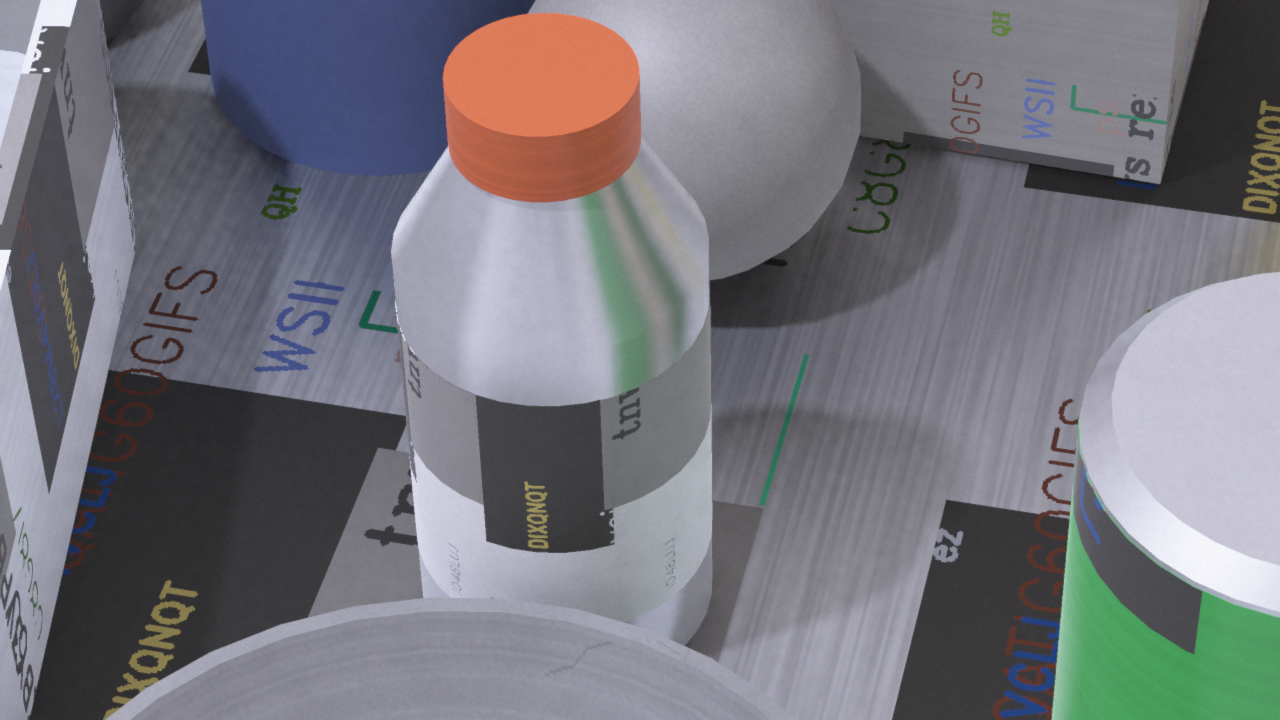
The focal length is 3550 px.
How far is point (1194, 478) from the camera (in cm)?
46.4
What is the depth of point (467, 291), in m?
0.55
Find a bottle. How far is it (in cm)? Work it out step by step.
Position in the image: (557, 339)
Opposite edges: (545, 13), (557, 605)
Size in the image = √((557 - 545)² + (605 - 13)²) = 592 px
Physical size ≈ 10.0 cm
Distance = focal length · physical size / size in the image = 3550 · 10.0 / 592 = 60.0 cm
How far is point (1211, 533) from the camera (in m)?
0.46
